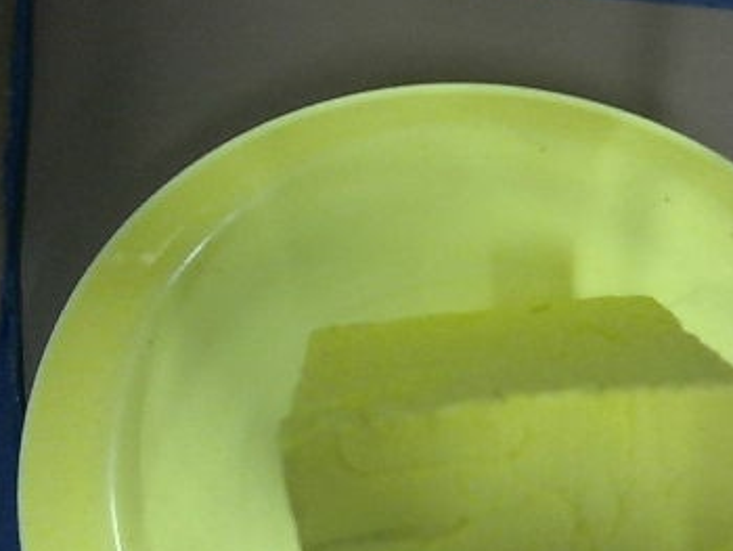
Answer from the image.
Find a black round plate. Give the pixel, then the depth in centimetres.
I don't see the black round plate anywhere in the frame.
The spot at pixel (386, 34) and the spot at pixel (210, 3): distance?
4.1 centimeters.
how far apart the yellow plate @ (187, 399) and the spot at pixel (95, 97)
7.4 centimeters.
What's the depth to the spot at pixel (319, 218)?
21.8 centimeters.
